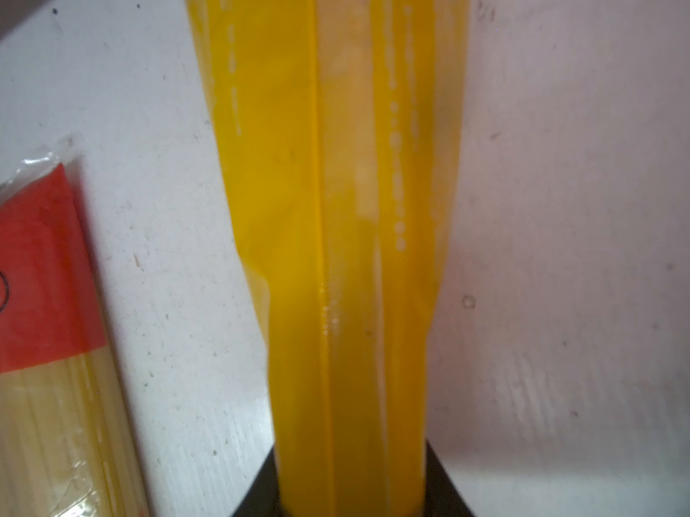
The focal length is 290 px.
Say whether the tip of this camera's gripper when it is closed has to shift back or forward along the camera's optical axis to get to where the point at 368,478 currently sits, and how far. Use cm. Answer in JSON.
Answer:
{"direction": "back", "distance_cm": 3.6}

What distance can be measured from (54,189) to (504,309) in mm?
184

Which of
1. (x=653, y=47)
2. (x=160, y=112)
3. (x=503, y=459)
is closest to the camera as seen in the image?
(x=653, y=47)

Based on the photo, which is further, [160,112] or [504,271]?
[160,112]

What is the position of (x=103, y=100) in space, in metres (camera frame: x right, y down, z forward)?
(-0.105, -0.065, 0.126)

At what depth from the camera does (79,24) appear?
126 mm

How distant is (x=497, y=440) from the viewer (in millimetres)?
99

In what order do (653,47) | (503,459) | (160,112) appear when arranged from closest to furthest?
1. (653,47)
2. (503,459)
3. (160,112)

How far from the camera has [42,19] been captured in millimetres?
130

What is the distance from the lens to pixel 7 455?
4.90 inches

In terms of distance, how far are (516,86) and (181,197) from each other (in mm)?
126

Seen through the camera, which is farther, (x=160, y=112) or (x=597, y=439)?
(x=160, y=112)

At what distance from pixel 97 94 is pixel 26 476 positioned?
0.157 m

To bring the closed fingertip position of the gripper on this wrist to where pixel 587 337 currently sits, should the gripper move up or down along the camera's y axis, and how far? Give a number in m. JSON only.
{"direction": "up", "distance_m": 0.027}

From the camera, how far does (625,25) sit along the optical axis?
0.079 meters

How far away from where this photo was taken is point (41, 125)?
0.448 feet

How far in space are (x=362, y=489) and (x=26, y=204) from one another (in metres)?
0.163

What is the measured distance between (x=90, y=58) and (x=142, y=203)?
0.064 m

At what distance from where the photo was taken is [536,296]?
9.1cm

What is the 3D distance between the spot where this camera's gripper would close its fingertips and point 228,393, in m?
0.057

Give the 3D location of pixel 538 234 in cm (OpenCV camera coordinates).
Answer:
(6.0, -0.7, 8.9)

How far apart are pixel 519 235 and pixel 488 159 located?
0.080 feet

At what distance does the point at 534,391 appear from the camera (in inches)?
3.71

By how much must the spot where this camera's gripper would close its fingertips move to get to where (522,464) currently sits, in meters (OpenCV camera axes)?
(0.061, 0.015, 0.003)

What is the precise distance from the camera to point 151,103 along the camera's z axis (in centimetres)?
12.0

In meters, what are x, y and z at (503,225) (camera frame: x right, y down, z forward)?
(0.050, -0.010, 0.091)

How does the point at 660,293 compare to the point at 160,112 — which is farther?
the point at 160,112
